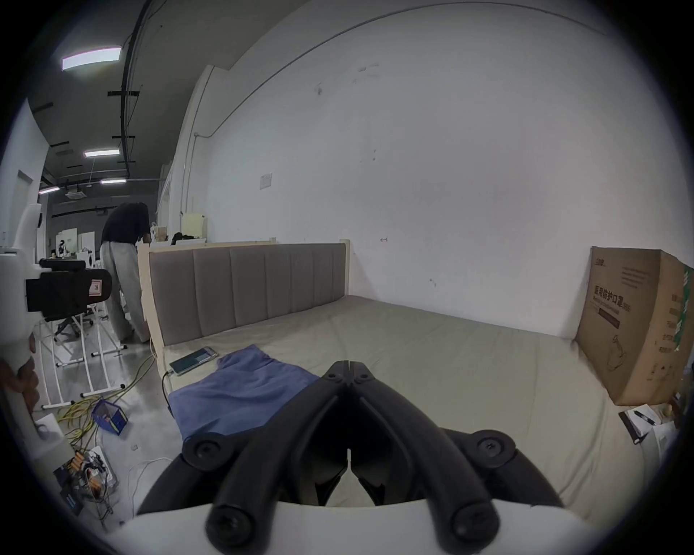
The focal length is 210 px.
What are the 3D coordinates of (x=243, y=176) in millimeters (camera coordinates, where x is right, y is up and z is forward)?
(-1308, 1284, 2206)

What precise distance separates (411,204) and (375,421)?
1.214m

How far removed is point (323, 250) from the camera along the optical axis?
1186 millimetres

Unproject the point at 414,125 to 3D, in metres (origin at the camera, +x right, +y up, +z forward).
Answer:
(0.420, 0.948, 1.004)

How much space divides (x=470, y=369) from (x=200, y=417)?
754 mm

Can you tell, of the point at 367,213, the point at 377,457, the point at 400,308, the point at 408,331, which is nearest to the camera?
the point at 377,457

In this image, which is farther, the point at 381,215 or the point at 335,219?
the point at 335,219

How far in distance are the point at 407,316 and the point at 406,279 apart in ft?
0.852

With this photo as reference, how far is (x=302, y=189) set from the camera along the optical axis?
63.27 inches

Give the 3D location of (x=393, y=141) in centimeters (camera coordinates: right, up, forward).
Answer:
(30.0, 87.0, 110.6)

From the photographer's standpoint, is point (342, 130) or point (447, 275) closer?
point (447, 275)

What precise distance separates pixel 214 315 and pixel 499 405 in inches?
39.13

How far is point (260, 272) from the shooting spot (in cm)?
86.2

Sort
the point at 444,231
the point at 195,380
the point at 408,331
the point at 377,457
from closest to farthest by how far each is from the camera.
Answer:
the point at 377,457 < the point at 195,380 < the point at 408,331 < the point at 444,231

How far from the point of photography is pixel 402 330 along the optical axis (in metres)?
0.859

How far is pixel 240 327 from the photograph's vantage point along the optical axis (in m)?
0.802

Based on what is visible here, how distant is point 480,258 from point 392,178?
2.295 feet

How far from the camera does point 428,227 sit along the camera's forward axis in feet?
3.554

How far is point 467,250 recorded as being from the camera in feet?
3.178

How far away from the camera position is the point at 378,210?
1250 mm

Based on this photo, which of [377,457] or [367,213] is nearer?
[377,457]

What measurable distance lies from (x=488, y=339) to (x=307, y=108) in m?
2.223

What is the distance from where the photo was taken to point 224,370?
0.463m
